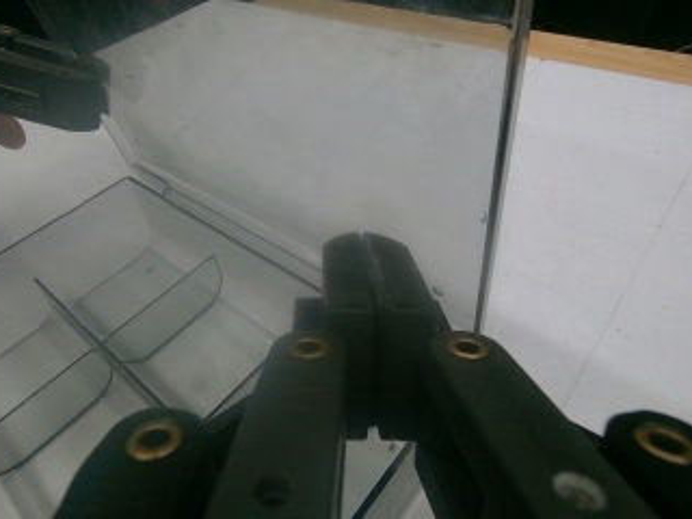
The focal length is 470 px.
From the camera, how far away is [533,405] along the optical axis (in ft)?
0.193

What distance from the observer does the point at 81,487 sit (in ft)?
0.160

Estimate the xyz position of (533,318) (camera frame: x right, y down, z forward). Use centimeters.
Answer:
(7.8, 2.5, 20.1)

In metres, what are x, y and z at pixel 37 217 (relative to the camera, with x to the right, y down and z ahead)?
(-0.188, -0.026, 0.277)

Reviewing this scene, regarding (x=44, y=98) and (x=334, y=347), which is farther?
(x=44, y=98)

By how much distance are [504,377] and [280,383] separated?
3.0cm

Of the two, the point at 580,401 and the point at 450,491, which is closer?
the point at 450,491

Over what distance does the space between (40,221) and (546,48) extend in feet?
1.325

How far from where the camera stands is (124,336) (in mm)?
209

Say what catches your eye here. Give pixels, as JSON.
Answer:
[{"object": "lid", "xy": [321, 130]}]

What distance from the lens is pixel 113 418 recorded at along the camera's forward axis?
0.592 ft

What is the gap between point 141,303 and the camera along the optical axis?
222mm

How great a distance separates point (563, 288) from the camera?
0.211m

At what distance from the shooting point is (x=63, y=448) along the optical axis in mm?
173

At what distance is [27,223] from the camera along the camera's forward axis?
0.274 meters

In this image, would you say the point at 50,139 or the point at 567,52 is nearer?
the point at 50,139

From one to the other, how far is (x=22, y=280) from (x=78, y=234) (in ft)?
0.100

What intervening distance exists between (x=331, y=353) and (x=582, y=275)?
0.590ft
